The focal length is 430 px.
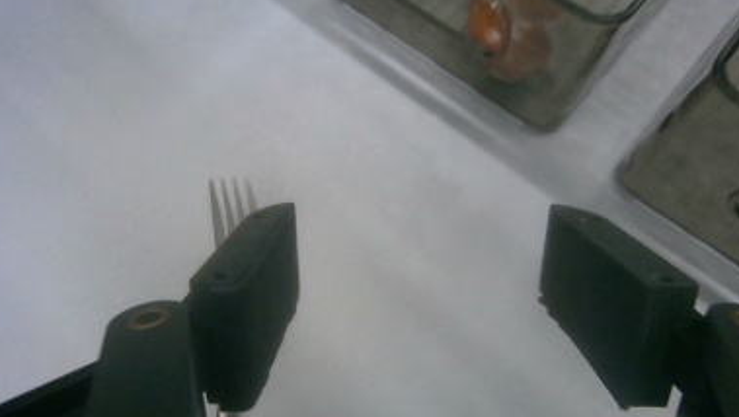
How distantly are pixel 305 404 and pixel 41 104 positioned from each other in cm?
22.1

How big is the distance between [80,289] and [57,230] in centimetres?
3.5

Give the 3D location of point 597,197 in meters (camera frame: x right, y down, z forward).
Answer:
(0.103, -0.005, 0.188)

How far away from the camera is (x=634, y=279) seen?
0.220 ft

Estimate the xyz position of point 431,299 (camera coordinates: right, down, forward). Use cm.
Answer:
(2.7, 3.9, 18.4)

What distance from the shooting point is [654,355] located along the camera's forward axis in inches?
2.58

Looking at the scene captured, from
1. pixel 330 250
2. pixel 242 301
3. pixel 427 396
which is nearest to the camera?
pixel 242 301

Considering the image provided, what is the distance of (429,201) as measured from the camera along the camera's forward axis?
197 mm

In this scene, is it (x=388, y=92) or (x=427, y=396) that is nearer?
(x=427, y=396)

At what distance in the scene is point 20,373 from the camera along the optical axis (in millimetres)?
196

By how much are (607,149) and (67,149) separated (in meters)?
0.276

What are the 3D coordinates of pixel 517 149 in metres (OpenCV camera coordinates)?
(0.071, -0.028, 0.199)

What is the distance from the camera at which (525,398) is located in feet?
0.549

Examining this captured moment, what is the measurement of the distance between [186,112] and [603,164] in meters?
0.212

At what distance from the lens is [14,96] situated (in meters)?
0.246

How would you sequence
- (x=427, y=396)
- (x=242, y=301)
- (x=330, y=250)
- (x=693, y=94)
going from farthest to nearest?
(x=330, y=250)
(x=427, y=396)
(x=693, y=94)
(x=242, y=301)

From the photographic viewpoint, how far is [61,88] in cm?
24.4

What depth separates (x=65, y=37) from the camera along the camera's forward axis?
25.5 centimetres

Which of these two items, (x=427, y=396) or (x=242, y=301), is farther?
(x=427, y=396)

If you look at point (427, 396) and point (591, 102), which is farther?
point (591, 102)

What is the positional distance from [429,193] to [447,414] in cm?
9.4

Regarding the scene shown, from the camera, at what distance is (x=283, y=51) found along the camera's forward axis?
0.233 metres

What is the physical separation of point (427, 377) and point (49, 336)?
0.174 meters
